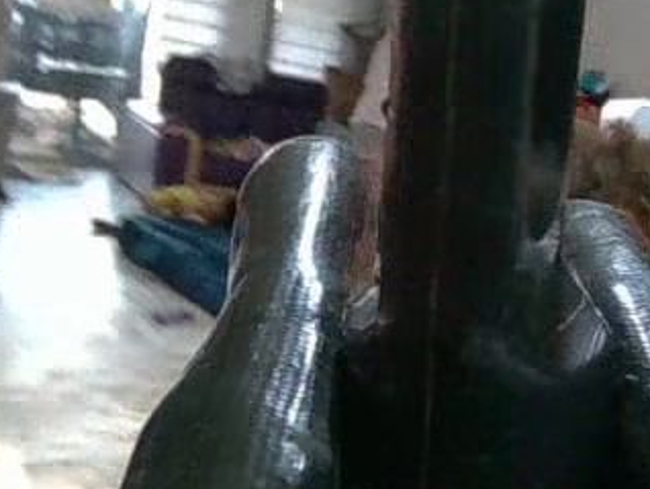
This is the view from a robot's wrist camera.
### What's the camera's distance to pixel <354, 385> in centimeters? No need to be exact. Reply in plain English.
I'd say 6 centimeters.

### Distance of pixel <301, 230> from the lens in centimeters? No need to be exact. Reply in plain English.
Approximately 8 centimeters.

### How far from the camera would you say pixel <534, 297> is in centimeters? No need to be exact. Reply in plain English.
Roughly 6 centimeters.

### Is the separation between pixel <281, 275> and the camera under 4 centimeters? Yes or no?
No.

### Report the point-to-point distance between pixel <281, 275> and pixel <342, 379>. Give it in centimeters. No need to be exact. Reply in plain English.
It comes to 1 centimeter.

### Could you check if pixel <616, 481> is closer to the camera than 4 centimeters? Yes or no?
No.

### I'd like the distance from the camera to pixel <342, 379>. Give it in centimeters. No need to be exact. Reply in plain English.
Its depth is about 6 centimeters.

